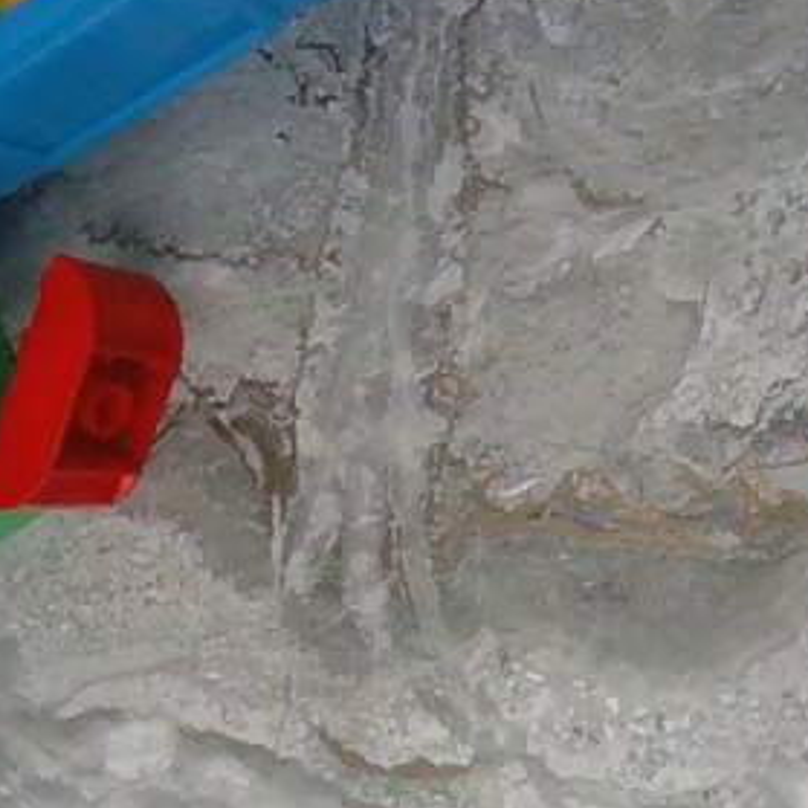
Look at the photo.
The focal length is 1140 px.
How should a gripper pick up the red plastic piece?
Close the jaws gently on its opposite sides, taking care not to bump the blue and green pieces nearby.
Would the loose red lego @ (x=79, y=389) go between two walls 3 in apart?
yes
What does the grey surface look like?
Rough and stone-like, with brownish veins
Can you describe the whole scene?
A mottled grey, stone-like surface with brown streaks and pale bands fills most of the view. Brightly coloured plastic pieces sit along the left side, including a red one with a rounded end, a blue one in the upper corner and part of a green one.
how long the loose red lego @ (x=79, y=389) in real life
No need to be exact.
2 in
